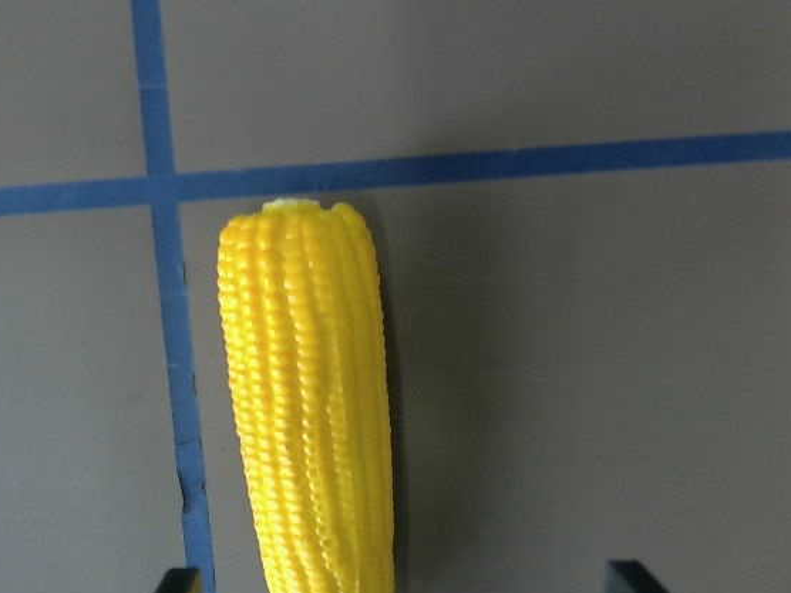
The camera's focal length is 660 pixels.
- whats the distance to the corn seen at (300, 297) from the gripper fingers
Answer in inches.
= 3.3
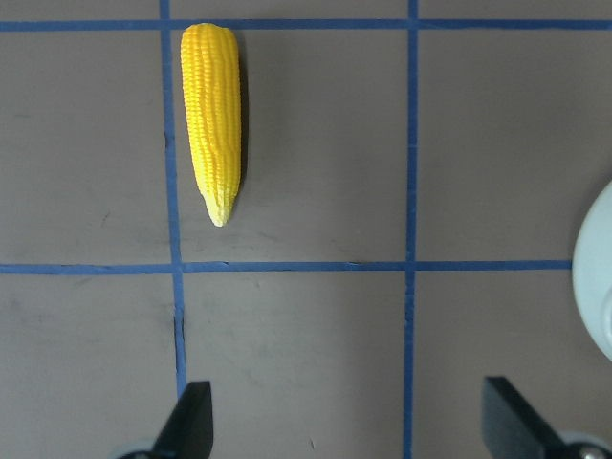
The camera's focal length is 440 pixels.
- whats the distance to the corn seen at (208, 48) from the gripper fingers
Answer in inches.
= 13.1
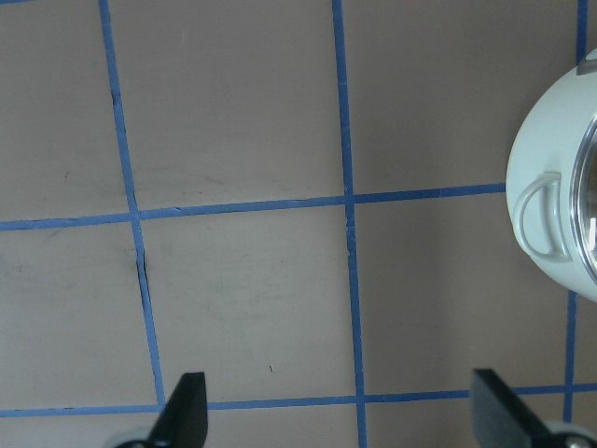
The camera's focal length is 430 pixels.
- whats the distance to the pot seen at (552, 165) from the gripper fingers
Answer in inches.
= 11.3
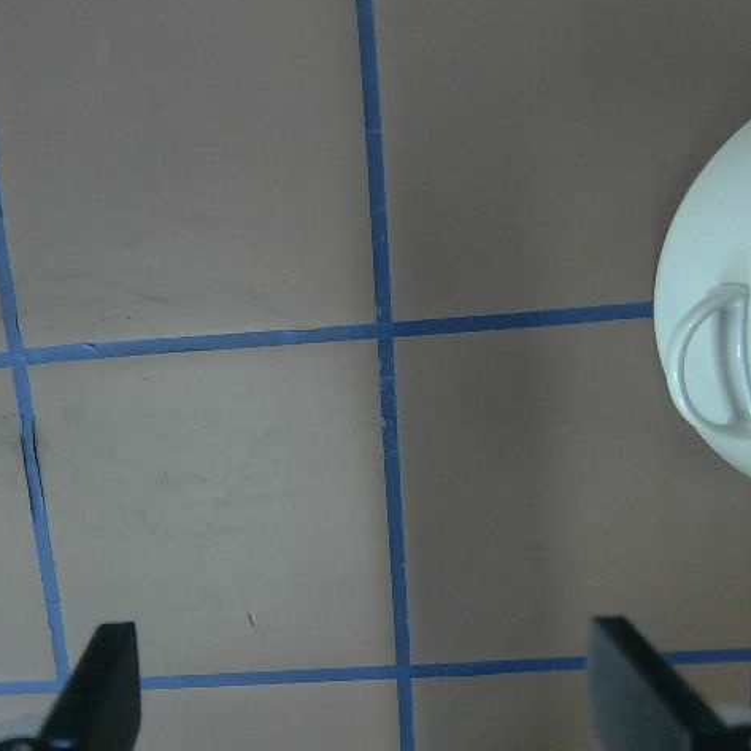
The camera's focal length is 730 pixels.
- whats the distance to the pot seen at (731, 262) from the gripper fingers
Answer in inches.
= 11.4
